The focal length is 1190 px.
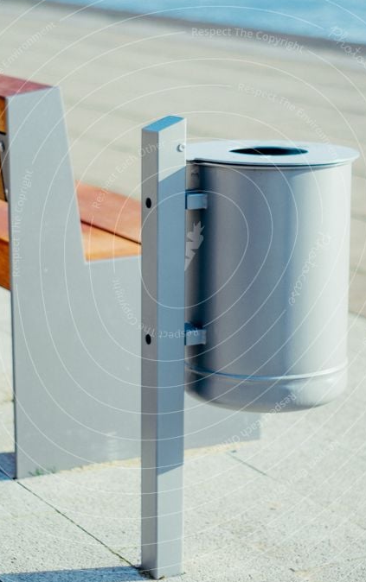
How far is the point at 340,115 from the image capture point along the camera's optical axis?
9.77 meters

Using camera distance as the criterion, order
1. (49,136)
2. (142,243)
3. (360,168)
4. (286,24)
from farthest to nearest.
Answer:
(286,24)
(360,168)
(49,136)
(142,243)

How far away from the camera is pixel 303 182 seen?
9.92ft

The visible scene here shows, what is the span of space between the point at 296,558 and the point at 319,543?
0.40 feet

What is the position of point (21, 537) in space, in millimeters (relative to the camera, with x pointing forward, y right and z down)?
(3353, -452, 691)

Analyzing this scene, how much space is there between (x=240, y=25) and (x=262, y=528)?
14068 millimetres

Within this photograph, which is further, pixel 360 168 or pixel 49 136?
pixel 360 168

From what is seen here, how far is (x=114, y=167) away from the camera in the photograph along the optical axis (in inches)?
314

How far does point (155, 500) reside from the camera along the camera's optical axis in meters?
3.07

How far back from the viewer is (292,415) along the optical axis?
4.28 metres

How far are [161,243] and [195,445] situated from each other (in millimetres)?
1210

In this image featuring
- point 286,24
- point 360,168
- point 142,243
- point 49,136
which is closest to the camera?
point 142,243

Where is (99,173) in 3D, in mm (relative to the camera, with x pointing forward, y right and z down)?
(7922, -552, -785)

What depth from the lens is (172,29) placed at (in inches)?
616

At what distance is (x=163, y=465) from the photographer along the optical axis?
3046 mm

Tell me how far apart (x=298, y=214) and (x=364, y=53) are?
10.4 metres

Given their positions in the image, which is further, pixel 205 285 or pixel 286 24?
pixel 286 24

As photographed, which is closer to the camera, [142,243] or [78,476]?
[142,243]

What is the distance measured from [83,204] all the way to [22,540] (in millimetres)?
1420

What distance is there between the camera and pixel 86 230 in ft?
13.2

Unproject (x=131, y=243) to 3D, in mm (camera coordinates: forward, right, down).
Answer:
(3898, -170, -157)

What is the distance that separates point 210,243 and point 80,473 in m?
1.06

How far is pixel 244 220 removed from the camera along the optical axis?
9.93ft
